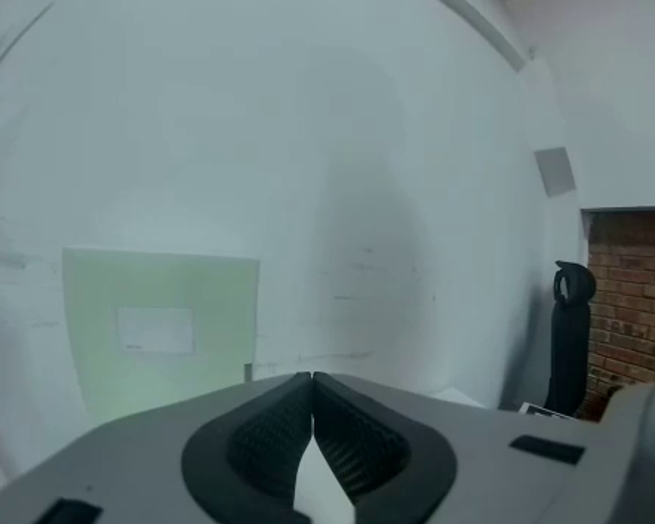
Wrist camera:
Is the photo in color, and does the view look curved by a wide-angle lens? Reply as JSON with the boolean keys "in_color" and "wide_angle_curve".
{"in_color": true, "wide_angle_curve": true}

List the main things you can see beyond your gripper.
White wall, pale green panel, black chair-like object, brick wall

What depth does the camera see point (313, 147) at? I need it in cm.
Approximately 35.4cm.

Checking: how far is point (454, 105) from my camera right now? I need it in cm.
Approximately 51.2cm.

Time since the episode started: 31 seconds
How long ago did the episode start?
The episode started 31 seconds ago.

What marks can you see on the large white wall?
The white wall has several dark scuffs and smudges on it.

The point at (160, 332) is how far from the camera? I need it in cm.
Approximately 21.4cm.

